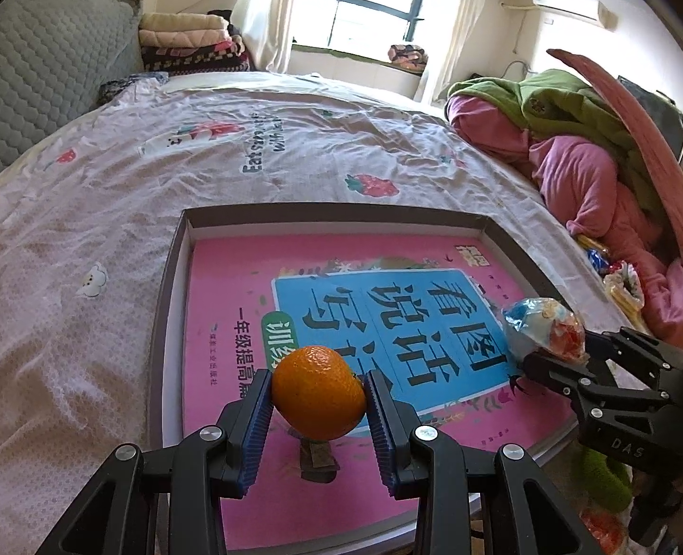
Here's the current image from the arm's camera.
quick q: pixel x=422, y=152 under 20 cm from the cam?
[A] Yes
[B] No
[B] No
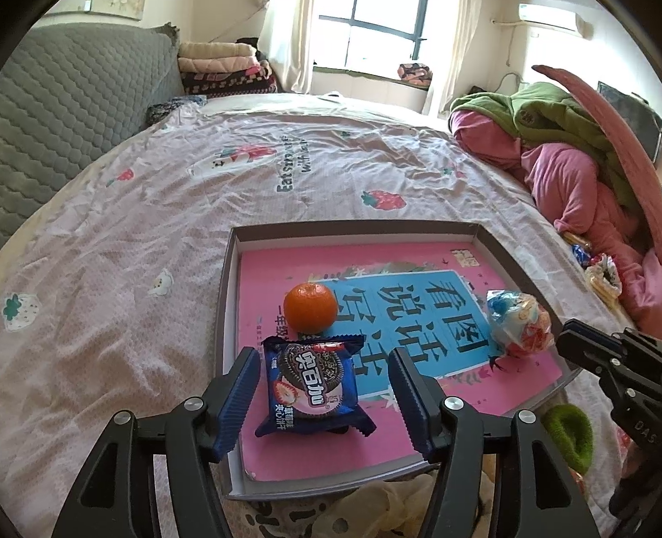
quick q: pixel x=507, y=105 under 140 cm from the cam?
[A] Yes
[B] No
[A] Yes
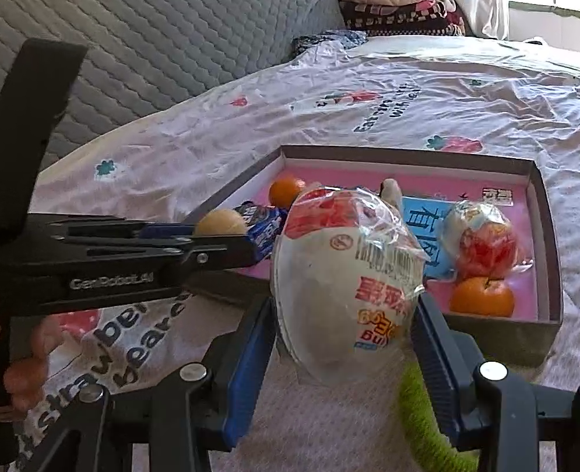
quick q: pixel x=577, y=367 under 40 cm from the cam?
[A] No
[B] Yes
[B] Yes
